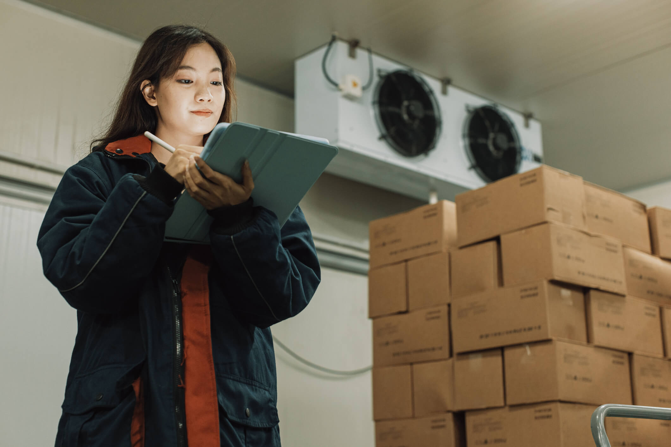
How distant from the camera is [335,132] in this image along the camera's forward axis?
111 inches

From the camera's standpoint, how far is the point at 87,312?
3.07ft

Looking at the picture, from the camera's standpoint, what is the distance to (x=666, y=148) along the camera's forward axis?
4.01 meters

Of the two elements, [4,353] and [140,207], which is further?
[4,353]

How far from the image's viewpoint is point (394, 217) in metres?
2.83

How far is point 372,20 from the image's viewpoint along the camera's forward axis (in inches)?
111

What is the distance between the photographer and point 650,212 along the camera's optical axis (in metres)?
2.62

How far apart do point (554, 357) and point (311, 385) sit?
4.41 feet

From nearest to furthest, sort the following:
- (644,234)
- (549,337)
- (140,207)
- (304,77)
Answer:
(140,207) < (549,337) < (644,234) < (304,77)

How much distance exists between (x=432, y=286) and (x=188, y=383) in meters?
1.76

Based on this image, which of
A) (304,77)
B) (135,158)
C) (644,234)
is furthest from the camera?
(304,77)

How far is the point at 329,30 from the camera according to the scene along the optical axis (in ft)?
9.48

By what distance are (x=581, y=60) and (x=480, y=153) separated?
62 centimetres

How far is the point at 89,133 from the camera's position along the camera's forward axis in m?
2.70

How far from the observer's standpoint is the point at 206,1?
104 inches

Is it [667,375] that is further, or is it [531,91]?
[531,91]

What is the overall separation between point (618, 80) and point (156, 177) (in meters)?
2.96

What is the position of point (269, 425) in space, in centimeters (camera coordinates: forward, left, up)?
(94, 9, -28)

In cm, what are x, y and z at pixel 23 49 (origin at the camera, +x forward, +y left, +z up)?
(259, 119, 66)

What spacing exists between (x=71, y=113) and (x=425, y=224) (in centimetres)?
145

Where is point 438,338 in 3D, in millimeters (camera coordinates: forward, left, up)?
(2477, -376, -417)

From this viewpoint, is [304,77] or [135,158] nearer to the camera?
[135,158]

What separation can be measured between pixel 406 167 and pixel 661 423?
4.64 ft
